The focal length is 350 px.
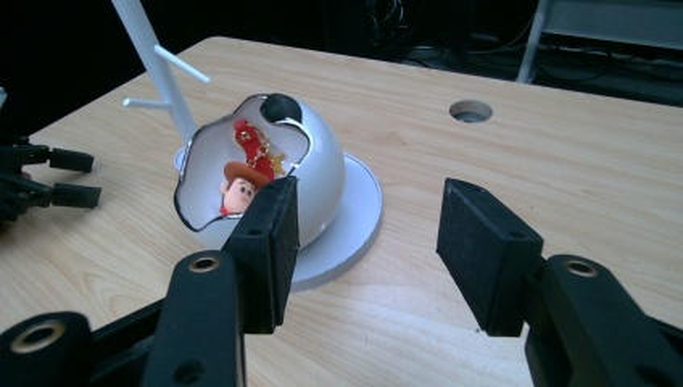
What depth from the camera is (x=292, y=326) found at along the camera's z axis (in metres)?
0.258

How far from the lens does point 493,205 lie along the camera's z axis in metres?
0.087

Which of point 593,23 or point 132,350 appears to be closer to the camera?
point 132,350

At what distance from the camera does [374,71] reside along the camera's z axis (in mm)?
512

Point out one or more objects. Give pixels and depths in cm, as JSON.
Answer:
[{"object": "shell", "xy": [318, 171], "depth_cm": 23.1}]

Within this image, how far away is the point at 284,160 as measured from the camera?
0.341 metres

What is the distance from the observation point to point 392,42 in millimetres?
1691

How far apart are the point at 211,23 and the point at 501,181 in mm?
1239

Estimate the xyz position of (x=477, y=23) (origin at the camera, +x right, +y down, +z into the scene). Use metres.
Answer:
(0.747, -0.928, 1.903)

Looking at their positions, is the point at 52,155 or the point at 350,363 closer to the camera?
the point at 350,363

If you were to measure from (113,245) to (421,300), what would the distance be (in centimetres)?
28.9

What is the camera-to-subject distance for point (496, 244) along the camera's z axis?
0.076 m

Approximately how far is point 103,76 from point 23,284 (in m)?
0.834

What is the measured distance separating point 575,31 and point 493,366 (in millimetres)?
1554

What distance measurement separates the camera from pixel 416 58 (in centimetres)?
181.5

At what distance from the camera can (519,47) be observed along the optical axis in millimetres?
1702

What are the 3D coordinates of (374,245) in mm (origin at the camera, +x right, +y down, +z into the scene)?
(29, 45, 299)

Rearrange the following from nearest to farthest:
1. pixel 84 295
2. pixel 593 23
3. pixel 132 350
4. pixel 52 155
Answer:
1. pixel 132 350
2. pixel 84 295
3. pixel 52 155
4. pixel 593 23
